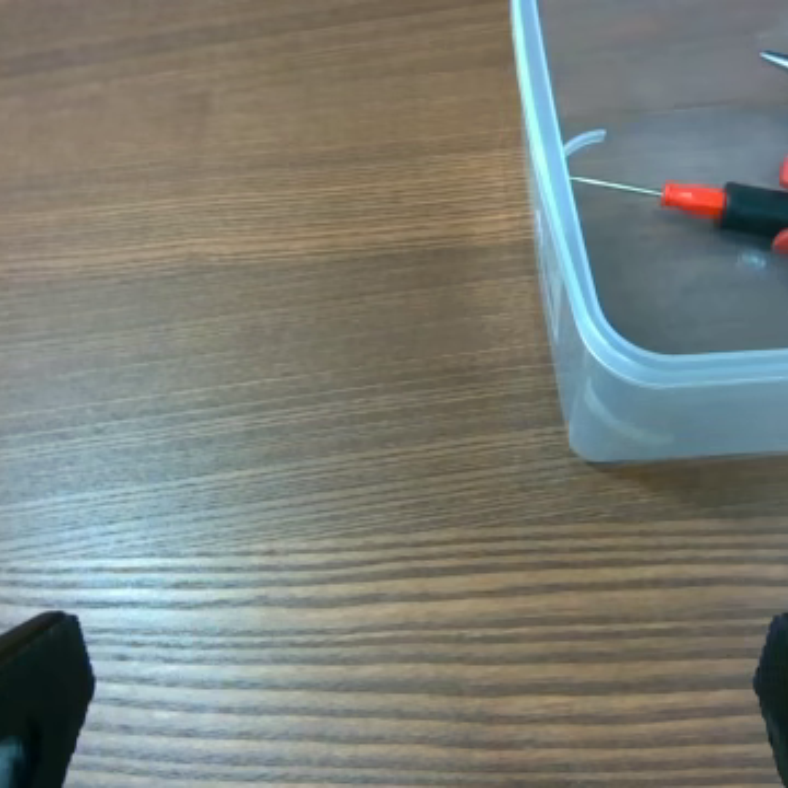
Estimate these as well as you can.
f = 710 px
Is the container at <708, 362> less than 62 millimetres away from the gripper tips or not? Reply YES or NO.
NO

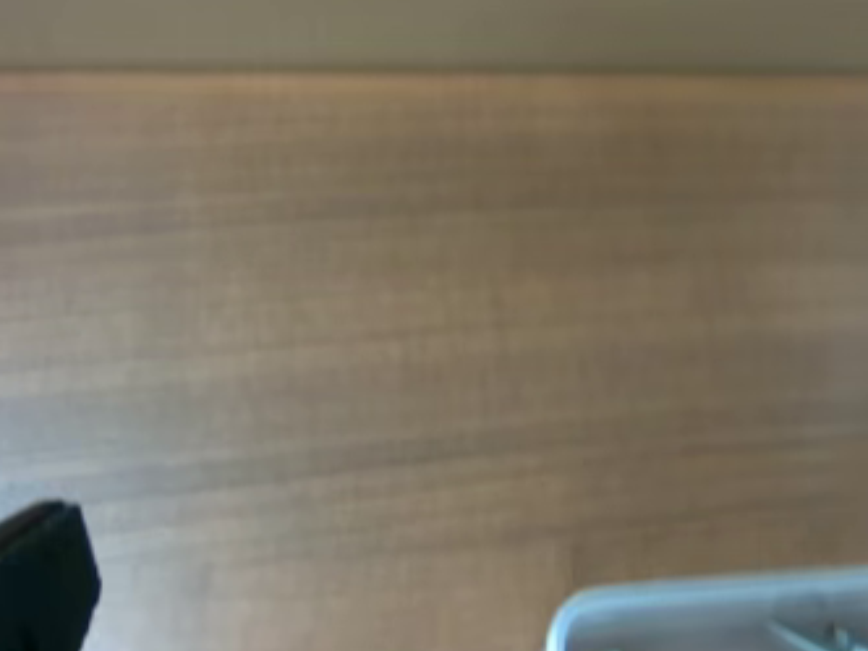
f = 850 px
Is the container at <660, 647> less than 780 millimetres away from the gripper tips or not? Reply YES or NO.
YES

